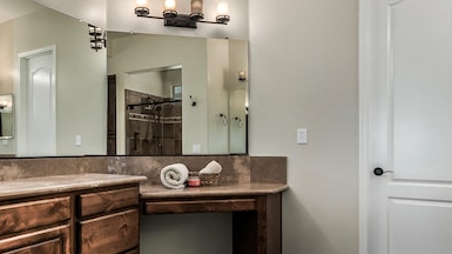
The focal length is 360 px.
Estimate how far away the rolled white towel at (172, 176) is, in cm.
275.2
